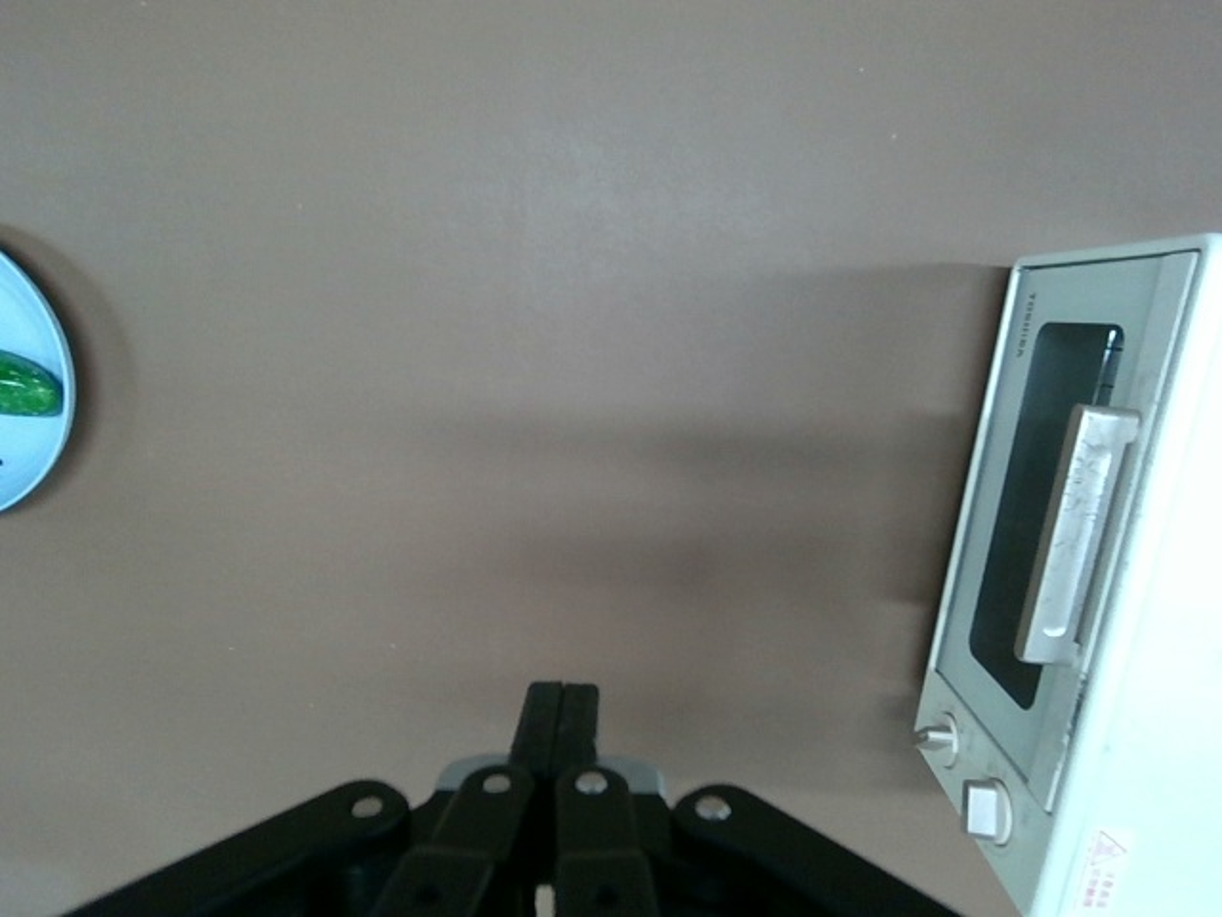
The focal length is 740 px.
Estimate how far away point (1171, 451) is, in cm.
33.5
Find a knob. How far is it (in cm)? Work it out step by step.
Pixel: (986, 797)
Edges: (986, 780), (986, 839)
Size in pixels = 839 - 780 = 59 px
Physical size ≈ 3.2 cm
Depth = focal length × physical size / size in pixels = 740 × 3.2 / 59 = 40.1 cm
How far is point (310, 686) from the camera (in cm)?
59.8
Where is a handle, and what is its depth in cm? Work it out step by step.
Pixel: (1100, 430)
Edges: (1044, 662), (1107, 410)
Size in pixels = √((1107 - 1044)² + (662 - 410)²) = 260 px
Physical size ≈ 13.0 cm
Depth = focal length × physical size / size in pixels = 740 × 13.0 / 260 = 37.0 cm
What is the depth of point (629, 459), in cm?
55.3
